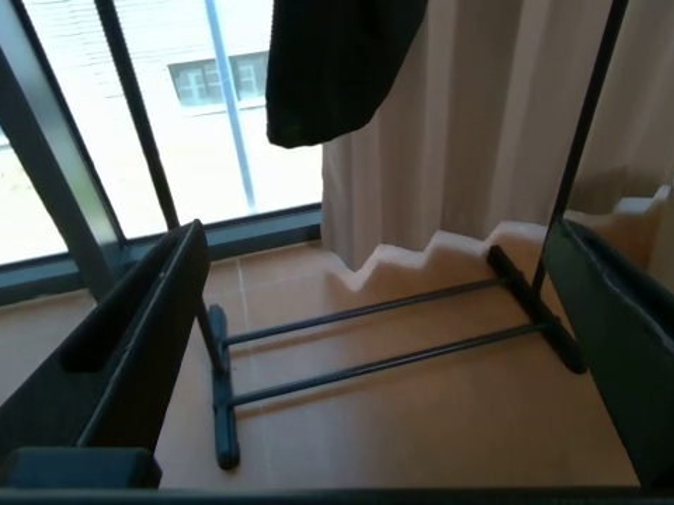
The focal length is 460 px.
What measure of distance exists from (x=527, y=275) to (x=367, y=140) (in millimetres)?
573

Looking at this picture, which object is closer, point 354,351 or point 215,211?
point 354,351

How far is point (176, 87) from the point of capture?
1.10 metres

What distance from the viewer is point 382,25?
20.89 inches

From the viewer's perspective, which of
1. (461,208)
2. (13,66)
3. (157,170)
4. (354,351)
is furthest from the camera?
(461,208)

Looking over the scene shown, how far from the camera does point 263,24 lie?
106.0 cm

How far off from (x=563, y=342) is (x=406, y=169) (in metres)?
0.54

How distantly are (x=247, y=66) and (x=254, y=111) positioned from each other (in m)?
0.12

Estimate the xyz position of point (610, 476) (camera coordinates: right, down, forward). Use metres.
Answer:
(0.489, 0.402, 0.806)

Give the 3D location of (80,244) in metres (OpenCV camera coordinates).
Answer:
(-0.605, -0.018, 1.086)

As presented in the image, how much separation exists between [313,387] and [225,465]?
232 millimetres

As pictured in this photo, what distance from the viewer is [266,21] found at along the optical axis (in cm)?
105.7

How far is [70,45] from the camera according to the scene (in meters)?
0.98

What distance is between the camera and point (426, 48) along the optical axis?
0.91 meters

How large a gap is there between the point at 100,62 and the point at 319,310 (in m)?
0.76

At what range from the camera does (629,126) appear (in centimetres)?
117.0

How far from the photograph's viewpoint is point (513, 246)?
51.89 inches

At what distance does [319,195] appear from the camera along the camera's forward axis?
4.664 feet

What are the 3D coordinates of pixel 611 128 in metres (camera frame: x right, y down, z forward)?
(0.720, -0.327, 1.185)

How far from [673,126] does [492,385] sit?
908 mm

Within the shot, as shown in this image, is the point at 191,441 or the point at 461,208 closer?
the point at 191,441

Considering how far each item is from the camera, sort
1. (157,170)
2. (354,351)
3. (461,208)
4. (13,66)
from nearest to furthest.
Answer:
(157,170) → (13,66) → (354,351) → (461,208)

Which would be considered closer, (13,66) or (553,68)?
(13,66)
